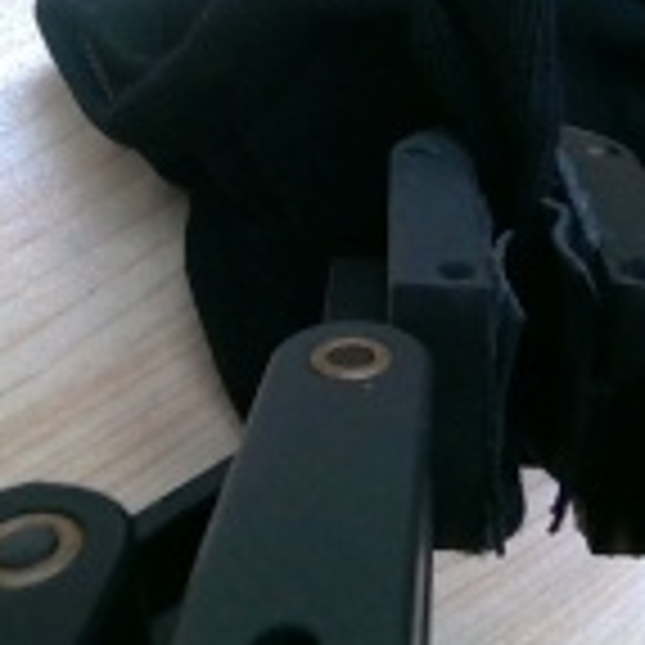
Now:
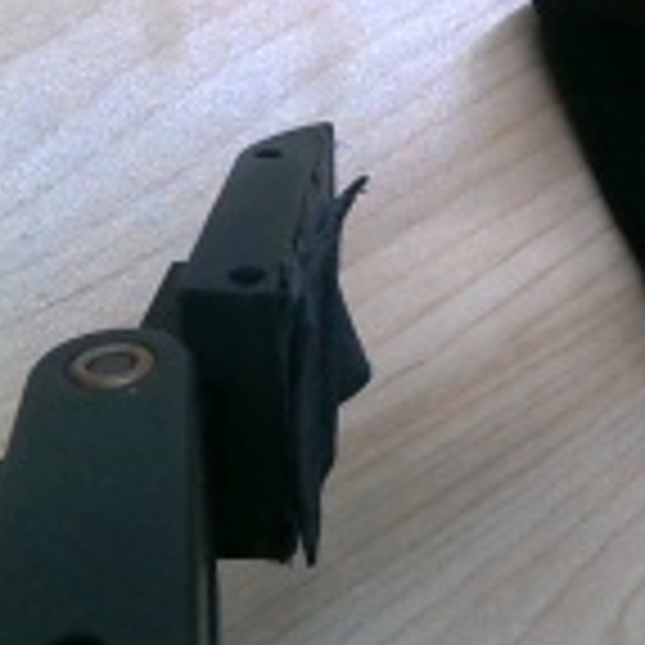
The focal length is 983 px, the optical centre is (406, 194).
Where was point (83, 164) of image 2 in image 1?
out of view
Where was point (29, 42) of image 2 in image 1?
out of view
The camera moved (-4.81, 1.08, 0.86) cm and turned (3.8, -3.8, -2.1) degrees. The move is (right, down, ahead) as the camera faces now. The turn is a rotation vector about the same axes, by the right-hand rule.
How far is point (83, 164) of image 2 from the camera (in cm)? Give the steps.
In image 1: out of view, so can't triangulate
Depth ≈ 12.6 cm
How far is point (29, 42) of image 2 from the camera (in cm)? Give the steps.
In image 1: out of view, so can't triangulate
Depth ≈ 12.7 cm
